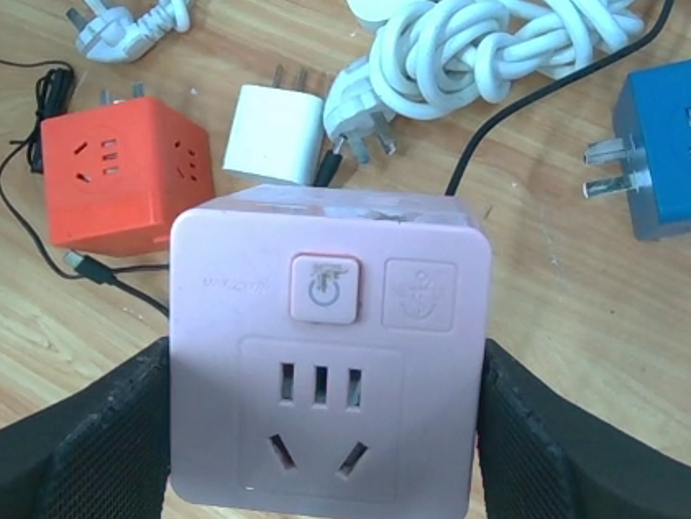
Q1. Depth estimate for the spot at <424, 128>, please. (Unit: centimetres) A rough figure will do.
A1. 34 cm

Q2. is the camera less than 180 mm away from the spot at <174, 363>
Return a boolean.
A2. true

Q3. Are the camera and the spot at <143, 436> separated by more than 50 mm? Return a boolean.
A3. true

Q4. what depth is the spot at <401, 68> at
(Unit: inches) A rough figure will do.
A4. 12 in

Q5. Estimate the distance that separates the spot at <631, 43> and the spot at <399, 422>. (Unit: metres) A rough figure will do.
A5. 0.23 m

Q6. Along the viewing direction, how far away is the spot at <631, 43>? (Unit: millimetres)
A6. 289 mm

